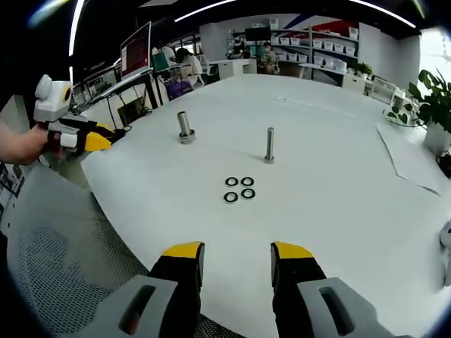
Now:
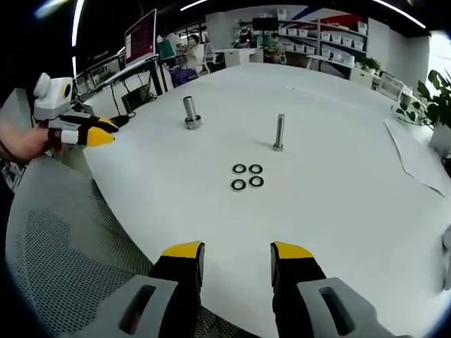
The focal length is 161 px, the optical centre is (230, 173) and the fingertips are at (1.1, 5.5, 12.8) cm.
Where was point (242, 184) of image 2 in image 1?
[234, 196]
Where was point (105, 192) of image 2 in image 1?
[102, 201]
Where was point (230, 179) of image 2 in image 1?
[223, 192]
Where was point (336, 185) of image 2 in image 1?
[328, 193]
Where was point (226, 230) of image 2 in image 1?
[220, 240]
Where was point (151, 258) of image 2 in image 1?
[147, 266]
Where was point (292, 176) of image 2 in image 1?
[283, 187]
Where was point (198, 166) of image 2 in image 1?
[192, 180]
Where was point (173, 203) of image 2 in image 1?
[168, 215]
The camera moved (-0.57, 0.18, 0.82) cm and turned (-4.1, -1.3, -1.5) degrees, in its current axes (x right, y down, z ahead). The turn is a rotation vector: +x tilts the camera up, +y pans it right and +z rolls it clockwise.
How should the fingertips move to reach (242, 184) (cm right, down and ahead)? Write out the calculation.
Same point in image 1: (234, 196)
Lens distortion: small
Without the rotation = (234, 196) rotated by (4.1, 1.3, 1.5) degrees = (237, 185)
Parallax in x = 237 - 242 = -5 px, too small to triangulate
Depth by eye: about 20.8 cm
Right of the camera = (x - centre x) * depth / focal length = (242 - 230) * 20.8 / 161 = 1.6 cm
Down from the camera = (y - centre y) * depth / focal length = (184 - 173) * 20.8 / 161 = 1.4 cm
Offset = (right, down, depth) - fingertips = (1.6, 1.4, 20.8) - (1.1, 5.5, 12.8) = (0.5, -4.1, 8.0) cm
Would the fingertips close on that exact spot? no
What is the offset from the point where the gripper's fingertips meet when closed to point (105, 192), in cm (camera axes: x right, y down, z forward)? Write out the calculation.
Same point in image 1: (102, 201)
Lens distortion: too large to triangulate
Depth by eye: about 22.4 cm
Right of the camera: about -22.7 cm
Down from the camera: about 3.4 cm
Offset = (right, down, depth) - fingertips = (-22.7, 3.4, 22.4) - (1.1, 5.5, 12.8) = (-23.8, -2.1, 9.6) cm
Would the fingertips close on that exact spot? no
